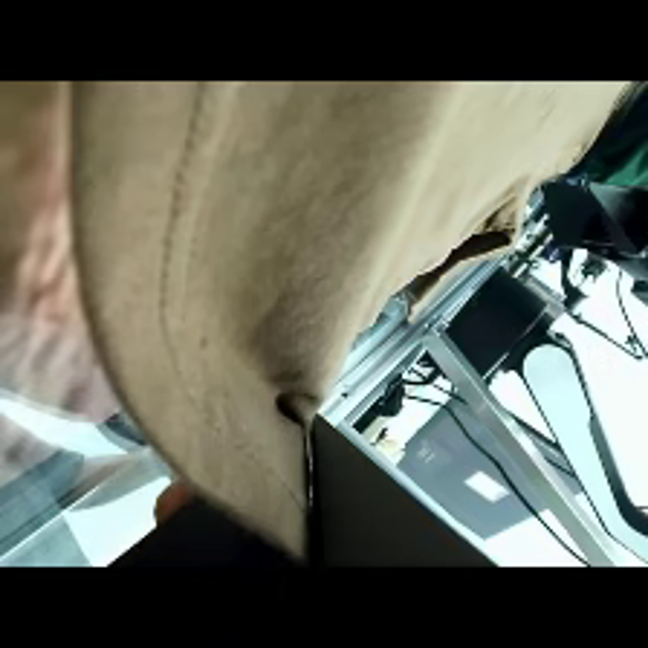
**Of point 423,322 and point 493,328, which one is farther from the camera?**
Point 493,328

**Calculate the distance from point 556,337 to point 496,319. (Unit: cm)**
6.6 cm

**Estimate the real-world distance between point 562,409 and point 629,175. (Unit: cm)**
29.0 cm

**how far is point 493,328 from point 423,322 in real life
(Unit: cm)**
15.7 cm

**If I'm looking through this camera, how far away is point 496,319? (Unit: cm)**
74.6 cm

